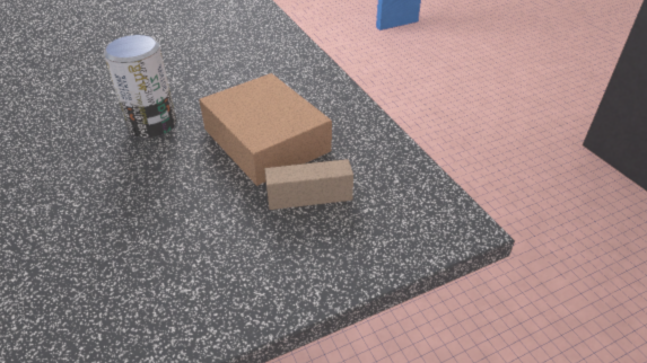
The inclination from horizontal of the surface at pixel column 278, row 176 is 0°.
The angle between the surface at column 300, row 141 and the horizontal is 89°.
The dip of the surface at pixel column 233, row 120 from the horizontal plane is 0°.
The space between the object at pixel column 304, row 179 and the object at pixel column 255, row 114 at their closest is 1.8 cm.
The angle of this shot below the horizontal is 43°.
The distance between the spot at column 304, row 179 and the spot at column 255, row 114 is 12.8 cm.
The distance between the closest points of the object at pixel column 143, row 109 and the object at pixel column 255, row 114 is 4.1 cm.
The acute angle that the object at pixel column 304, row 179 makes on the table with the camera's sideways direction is 9°.
